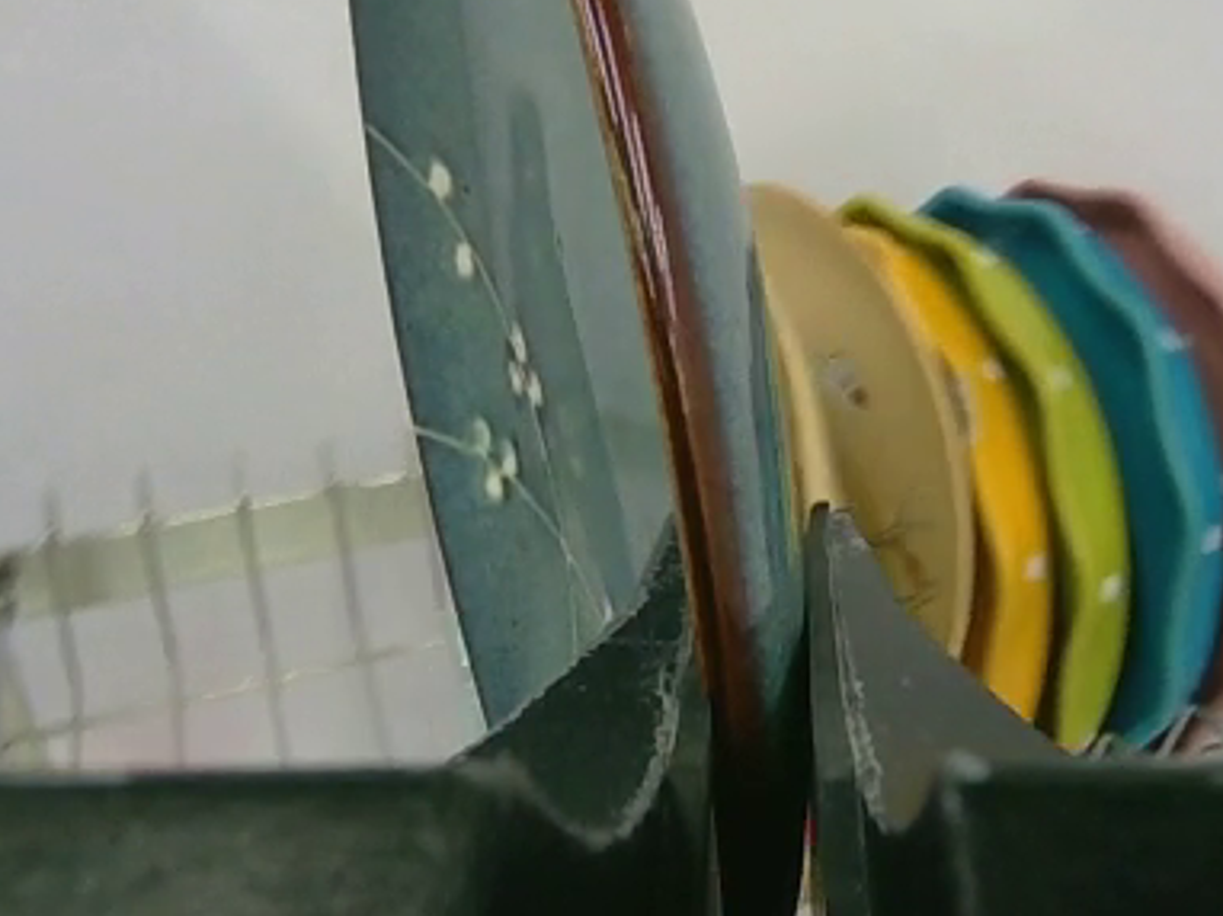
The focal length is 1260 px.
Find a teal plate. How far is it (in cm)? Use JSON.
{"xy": [1128, 344], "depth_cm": 33.3}
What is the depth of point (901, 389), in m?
0.314
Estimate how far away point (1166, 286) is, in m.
0.355
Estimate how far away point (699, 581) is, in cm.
10.0
